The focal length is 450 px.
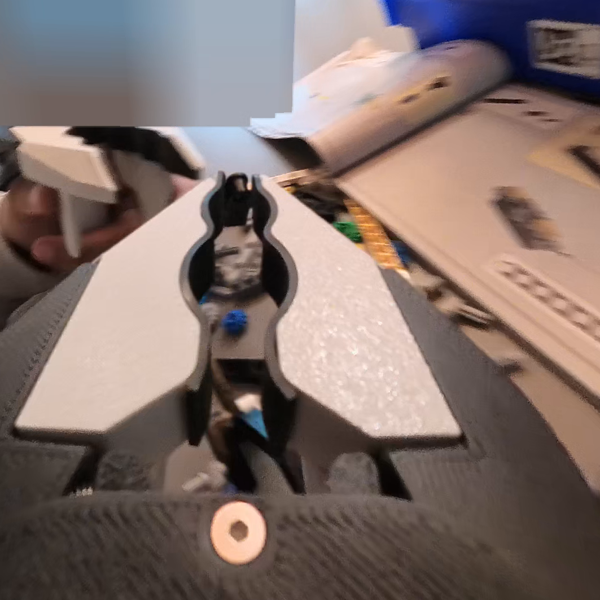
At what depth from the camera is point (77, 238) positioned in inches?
8.00

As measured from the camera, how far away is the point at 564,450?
0.07 metres

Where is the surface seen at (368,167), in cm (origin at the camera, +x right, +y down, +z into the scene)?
(4.0, -8.2, 26.8)

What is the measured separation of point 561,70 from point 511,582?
28.2cm

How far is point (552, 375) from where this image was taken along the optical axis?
178 millimetres

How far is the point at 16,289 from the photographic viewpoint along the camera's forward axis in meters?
0.29

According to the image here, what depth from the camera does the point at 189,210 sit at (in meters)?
0.11

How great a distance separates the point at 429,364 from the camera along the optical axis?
0.263 ft

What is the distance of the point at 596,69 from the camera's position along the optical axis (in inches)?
9.29

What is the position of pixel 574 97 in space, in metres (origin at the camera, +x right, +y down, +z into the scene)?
(0.151, -0.116, 0.257)

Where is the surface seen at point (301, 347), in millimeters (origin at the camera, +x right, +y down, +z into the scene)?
(0, 7, 80)

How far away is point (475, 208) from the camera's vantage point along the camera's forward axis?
0.23 metres

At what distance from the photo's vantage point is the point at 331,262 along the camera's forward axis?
0.10 metres
